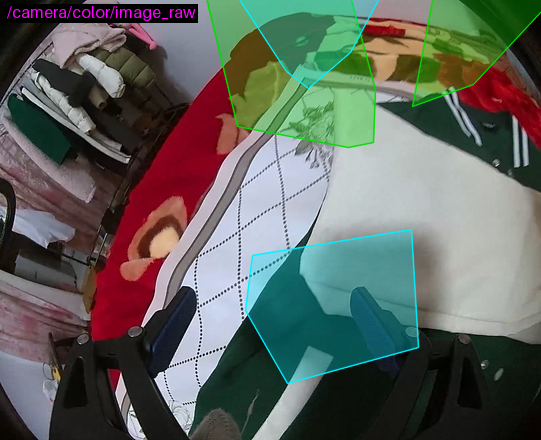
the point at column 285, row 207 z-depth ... 9 in
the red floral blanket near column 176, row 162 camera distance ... 13 in
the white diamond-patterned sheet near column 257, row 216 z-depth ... 10 in
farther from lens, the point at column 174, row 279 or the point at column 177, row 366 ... the point at column 174, row 279
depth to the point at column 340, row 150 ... 9 in
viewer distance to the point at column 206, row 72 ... 38 in
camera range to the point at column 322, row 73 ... 13 in
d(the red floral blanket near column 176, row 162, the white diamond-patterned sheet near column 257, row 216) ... 8 in
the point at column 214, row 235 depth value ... 10 in
